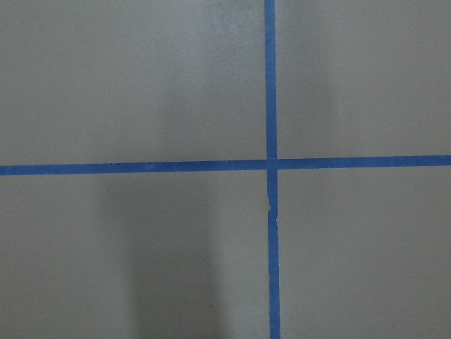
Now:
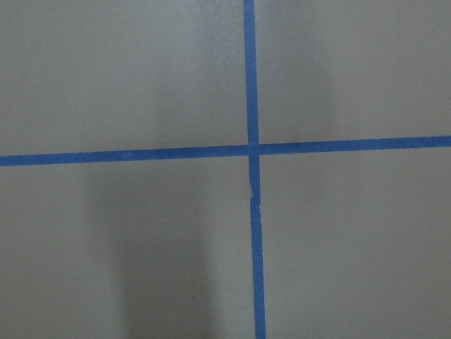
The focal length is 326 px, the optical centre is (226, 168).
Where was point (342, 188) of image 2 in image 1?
[357, 203]
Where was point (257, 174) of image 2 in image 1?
[275, 188]
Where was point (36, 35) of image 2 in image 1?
[66, 51]
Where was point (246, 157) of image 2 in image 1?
[265, 171]
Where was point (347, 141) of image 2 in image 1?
[362, 158]
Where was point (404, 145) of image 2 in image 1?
[417, 162]
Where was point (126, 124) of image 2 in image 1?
[150, 137]
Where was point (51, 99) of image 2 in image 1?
[79, 112]
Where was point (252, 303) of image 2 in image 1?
[268, 312]
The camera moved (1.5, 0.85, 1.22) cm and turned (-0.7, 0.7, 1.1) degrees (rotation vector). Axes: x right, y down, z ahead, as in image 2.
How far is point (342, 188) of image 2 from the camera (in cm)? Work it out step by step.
In image 1: (357, 203)
Lens distortion: small
Without the rotation = (357, 203) rotated by (0.7, -0.7, -1.1) degrees = (353, 196)
Parallax in x = 353 - 342 = 11 px
Pixels from centre = 353 - 226 = 127 px
Depth = (focal length · move right - pixels from centre · move ahead) / parallax = (326 · 1.5 - 127 · 1.22) / 11 = (489 - 154.94) / 11 = 334.06 / 11 = 30.4 cm
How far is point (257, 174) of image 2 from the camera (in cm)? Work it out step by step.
In image 1: (275, 188)
Lens distortion: small
Without the rotation = (275, 188) rotated by (0.7, -0.7, -1.1) degrees = (271, 183)
Parallax in x = 271 - 257 = 14 px
Pixels from centre = 271 - 226 = 45 px
Depth = (focal length · move right - pixels from centre · move ahead) / parallax = (326 · 1.5 - 45 · 1.22) / 14 = (489 - 54.9) / 14 = 434.1 / 14 = 31.0 cm
